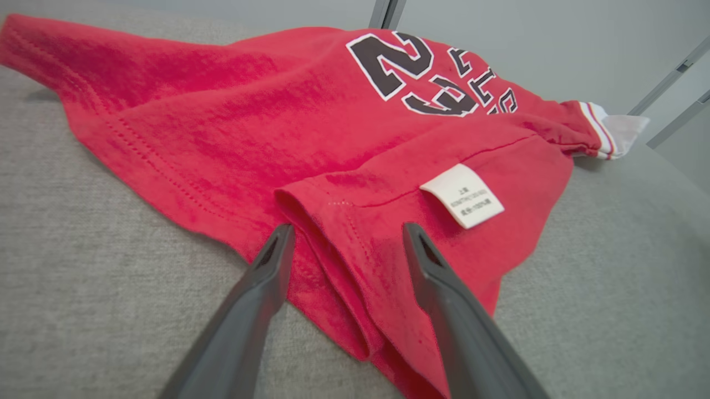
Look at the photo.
Input: distance camera the spot at pixel [65, 252]
Output: 88 mm.
Input: distance camera the folded hem at [333, 238]
Output: 102 mm.
Input: distance camera the spot at pixel [213, 296]
Output: 94 mm.
